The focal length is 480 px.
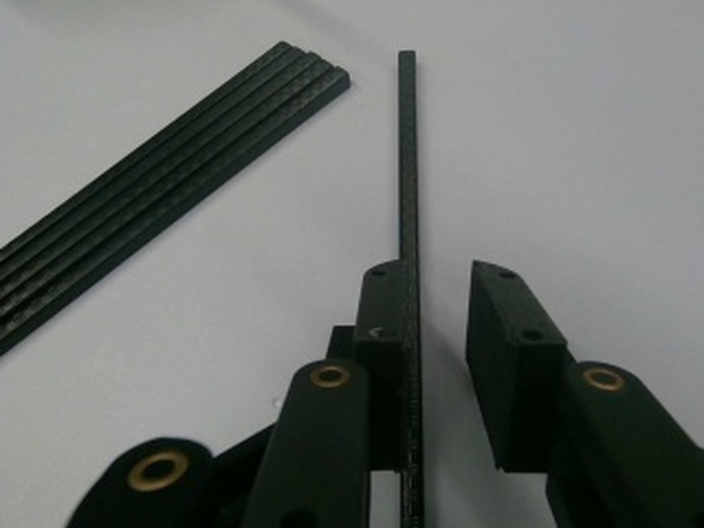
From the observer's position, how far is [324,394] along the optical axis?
0.065 metres

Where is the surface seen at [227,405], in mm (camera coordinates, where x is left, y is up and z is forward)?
(30, -34, 119)

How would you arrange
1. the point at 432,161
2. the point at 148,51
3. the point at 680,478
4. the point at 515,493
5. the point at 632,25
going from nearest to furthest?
the point at 680,478
the point at 515,493
the point at 432,161
the point at 632,25
the point at 148,51

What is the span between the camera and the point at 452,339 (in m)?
0.119

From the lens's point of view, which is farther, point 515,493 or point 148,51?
point 148,51

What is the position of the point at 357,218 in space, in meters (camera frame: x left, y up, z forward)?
(-0.002, 0.013, 0.140)

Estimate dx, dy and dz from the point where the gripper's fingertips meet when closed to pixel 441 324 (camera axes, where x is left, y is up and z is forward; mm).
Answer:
(-5, -9, 10)

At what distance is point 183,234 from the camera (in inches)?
5.74

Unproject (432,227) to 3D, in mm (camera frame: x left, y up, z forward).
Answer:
(-23, 10, 136)

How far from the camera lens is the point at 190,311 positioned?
133 millimetres

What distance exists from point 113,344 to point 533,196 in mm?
123

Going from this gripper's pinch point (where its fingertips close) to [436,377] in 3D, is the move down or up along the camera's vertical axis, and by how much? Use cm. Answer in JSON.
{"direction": "down", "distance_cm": 2.1}

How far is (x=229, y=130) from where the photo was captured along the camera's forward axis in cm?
15.8

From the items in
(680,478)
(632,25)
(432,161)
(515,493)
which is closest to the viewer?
(680,478)

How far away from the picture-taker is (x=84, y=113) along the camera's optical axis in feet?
0.583

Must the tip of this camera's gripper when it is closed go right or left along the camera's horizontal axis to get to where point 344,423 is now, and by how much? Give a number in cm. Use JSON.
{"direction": "left", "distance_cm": 1.9}

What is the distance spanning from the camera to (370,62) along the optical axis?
174mm

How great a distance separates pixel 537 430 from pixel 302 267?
0.263 feet

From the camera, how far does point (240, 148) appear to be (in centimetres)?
15.4

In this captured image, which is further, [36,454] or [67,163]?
[67,163]

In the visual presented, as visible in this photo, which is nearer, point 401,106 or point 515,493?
point 515,493

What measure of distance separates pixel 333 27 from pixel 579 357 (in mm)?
150

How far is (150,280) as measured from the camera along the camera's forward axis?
13.9 cm

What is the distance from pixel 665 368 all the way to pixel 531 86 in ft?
0.329

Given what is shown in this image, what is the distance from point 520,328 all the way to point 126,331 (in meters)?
0.105

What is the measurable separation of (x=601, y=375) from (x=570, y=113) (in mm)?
113

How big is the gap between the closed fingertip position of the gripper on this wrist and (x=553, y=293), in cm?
3.6
